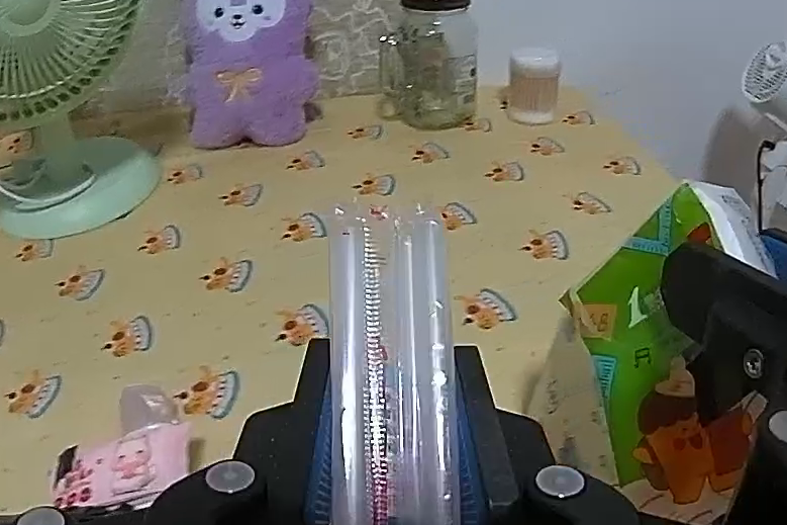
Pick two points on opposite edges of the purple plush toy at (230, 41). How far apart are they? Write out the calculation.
True size ~ 12.1 cm
Edges: (188, 45), (307, 35)
Size in pixels = sqrt((307 - 188)**2 + (45 - 35)**2) = 119 px
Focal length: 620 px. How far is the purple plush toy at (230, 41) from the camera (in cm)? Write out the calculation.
Depth = focal length * true size / size in pixels = 620 * 12.1 / 119 = 63.0 cm
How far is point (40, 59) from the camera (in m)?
0.387
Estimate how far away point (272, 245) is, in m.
0.466
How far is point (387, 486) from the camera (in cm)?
9.2
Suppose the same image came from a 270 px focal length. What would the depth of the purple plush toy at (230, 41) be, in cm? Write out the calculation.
Depth = focal length * true size / size in pixels = 270 * 12.1 / 119 = 27.5 cm
